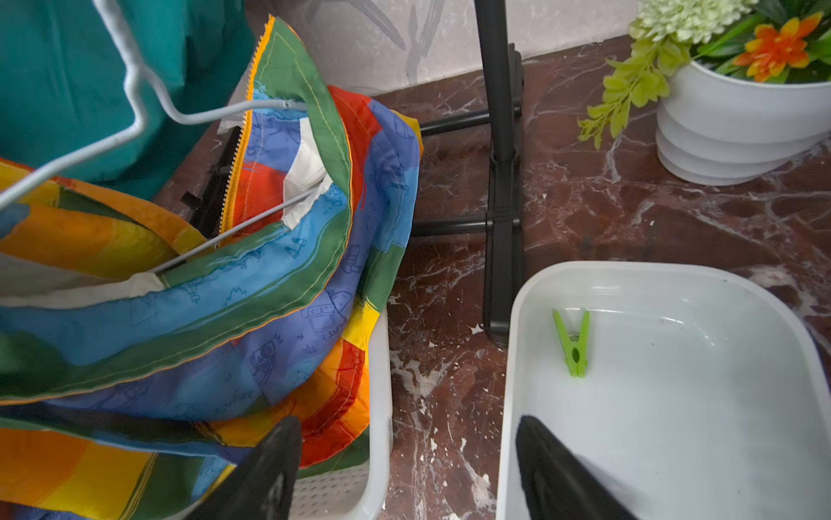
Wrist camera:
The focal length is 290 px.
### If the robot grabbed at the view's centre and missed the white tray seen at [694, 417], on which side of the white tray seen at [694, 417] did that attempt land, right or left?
left

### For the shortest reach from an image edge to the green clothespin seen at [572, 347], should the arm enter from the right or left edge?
right

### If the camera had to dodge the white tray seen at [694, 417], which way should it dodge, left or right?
left

